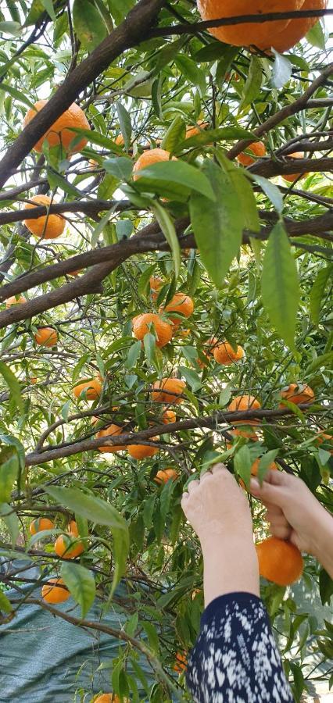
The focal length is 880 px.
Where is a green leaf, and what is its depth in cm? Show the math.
Position in the image: (281, 284)
Edge pixels: (278, 222), (289, 347)
Size in the image = √((289 - 278)² + (347 - 222)²) = 125 px
Real size ≈ 9.6 cm
Distance from the camera = focal length × real size / size in the image = 880 × 9.6 / 125 = 67.6 cm
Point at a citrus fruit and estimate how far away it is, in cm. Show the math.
Position in the image: (61, 127)
Edge pixels: (24, 118), (86, 137)
Size in the image = √((86 - 24)² + (137 - 118)²) = 65 px
Real size ≈ 7.3 cm
Distance from the camera = focal length × real size / size in the image = 880 × 7.3 / 65 = 98.8 cm
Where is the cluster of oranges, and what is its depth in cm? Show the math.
Position in the image: (62, 551)
Edge pixels: (52, 521), (58, 602)
Size in the image = √((58 - 52)² + (602 - 521)²) = 81 px
Real size ≈ 13.8 cm
Distance from the camera = focal length × real size / size in the image = 880 × 13.8 / 81 = 149.9 cm
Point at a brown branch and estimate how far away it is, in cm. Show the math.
Position in the image: (152, 433)
Edge pixels: (26, 458), (305, 405)
Size in the image = √((305 - 26)² + (458 - 405)²) = 284 px
Real size ≈ 44.4 cm
Distance from the camera = focal length × real size / size in the image = 880 × 44.4 / 284 = 137.6 cm
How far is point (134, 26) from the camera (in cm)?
78.1
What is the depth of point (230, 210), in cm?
67.9
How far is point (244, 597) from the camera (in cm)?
100.1
